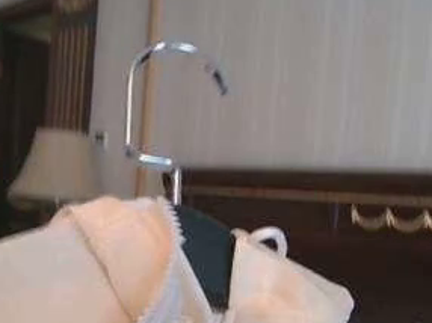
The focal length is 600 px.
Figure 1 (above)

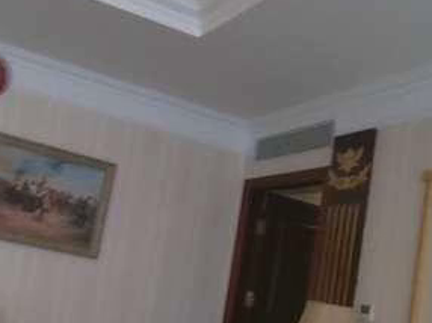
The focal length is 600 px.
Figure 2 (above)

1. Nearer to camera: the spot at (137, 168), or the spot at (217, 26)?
spot at (217, 26)
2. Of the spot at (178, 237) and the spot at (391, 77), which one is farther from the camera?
spot at (178, 237)
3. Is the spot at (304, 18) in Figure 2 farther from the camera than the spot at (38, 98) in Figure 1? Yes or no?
no
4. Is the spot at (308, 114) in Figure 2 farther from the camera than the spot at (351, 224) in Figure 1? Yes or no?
yes
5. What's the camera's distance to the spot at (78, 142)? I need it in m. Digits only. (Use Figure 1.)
2.49
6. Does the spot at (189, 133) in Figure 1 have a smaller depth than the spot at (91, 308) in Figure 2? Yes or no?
yes
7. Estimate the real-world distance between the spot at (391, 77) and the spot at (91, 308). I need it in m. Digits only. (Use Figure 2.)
2.11
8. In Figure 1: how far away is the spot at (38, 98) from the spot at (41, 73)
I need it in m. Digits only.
0.16
